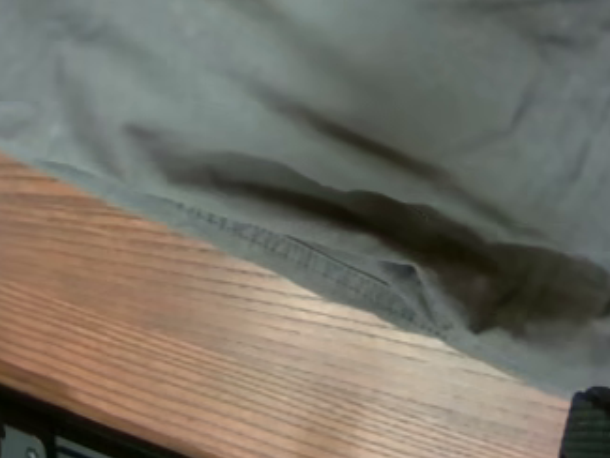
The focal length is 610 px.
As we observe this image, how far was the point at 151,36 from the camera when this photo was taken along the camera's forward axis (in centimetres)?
26.0

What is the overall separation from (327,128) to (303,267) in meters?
0.06

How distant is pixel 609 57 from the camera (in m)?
0.21

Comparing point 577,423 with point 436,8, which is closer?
point 577,423

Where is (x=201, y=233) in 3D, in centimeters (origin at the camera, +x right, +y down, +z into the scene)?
(-5.0, 0.2, 29.4)

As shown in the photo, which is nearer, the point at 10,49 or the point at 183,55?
the point at 183,55

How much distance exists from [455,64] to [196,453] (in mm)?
269

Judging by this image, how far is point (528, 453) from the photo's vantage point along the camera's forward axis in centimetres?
29.2

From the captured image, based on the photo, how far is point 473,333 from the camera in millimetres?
256

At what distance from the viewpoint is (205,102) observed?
266mm

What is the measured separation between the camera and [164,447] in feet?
1.23

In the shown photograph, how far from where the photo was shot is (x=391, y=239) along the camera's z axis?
259 millimetres

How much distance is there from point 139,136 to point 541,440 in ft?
0.77

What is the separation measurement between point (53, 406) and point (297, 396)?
17.6 cm

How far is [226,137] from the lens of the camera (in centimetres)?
27.0

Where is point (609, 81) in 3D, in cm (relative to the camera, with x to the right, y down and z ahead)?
(10.7, -5.2, 21.4)

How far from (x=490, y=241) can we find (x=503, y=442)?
10.5 cm

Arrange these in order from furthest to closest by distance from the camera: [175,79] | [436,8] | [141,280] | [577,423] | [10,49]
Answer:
[141,280] → [10,49] → [175,79] → [436,8] → [577,423]

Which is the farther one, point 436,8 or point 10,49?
point 10,49

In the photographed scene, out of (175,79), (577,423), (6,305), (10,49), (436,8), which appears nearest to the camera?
(577,423)

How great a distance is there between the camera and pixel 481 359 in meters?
0.27

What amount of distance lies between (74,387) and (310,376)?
162mm

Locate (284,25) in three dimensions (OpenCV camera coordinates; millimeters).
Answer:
(-8, -82, 240)
